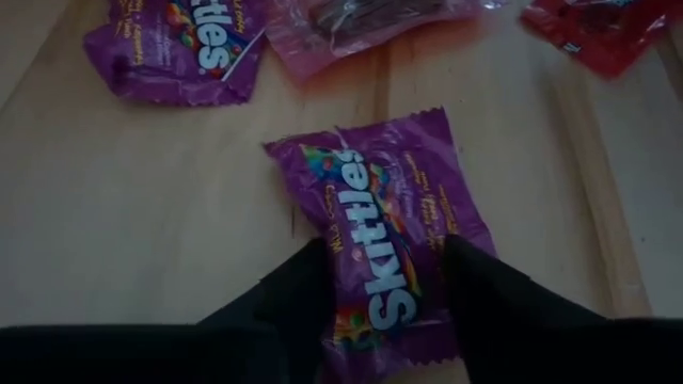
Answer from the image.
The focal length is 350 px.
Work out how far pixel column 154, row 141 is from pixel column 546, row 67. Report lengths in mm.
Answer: It's about 167 mm.
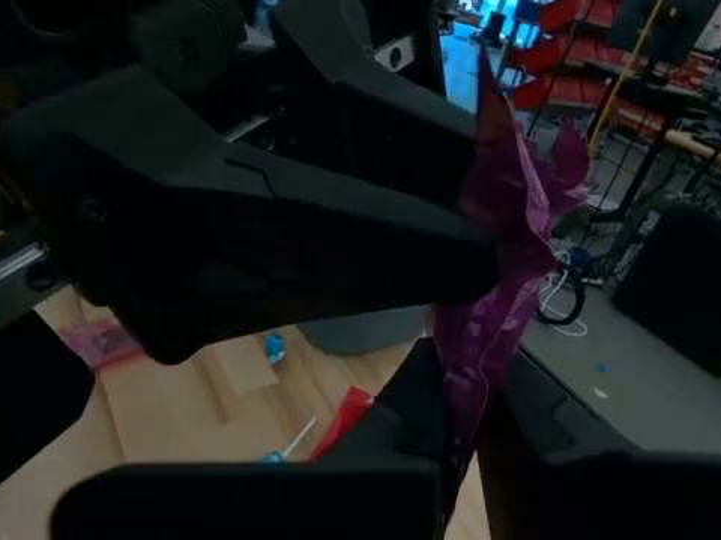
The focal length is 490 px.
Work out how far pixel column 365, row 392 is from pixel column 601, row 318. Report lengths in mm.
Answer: It's about 2206 mm.
